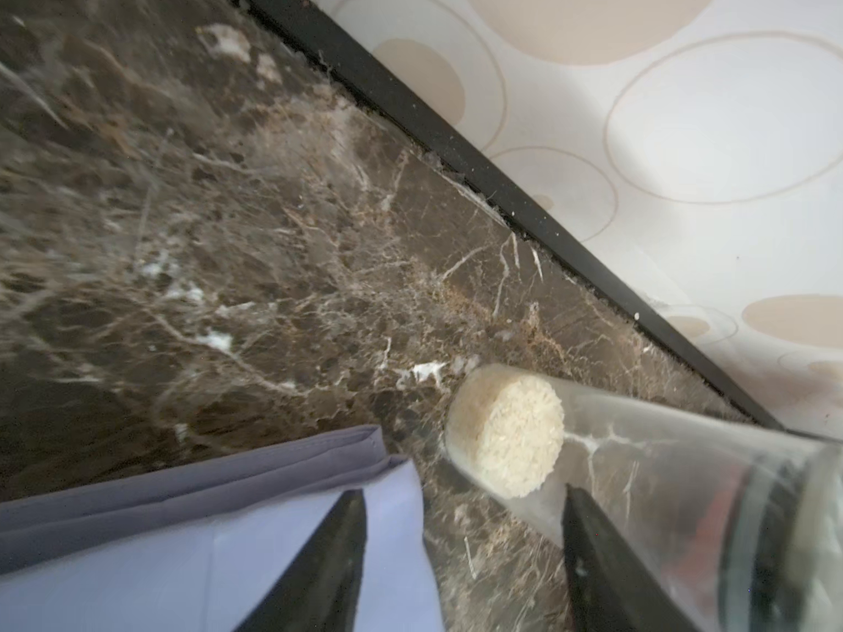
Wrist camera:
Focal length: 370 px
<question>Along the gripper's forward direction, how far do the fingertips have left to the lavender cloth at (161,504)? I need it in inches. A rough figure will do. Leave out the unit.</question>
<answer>1</answer>
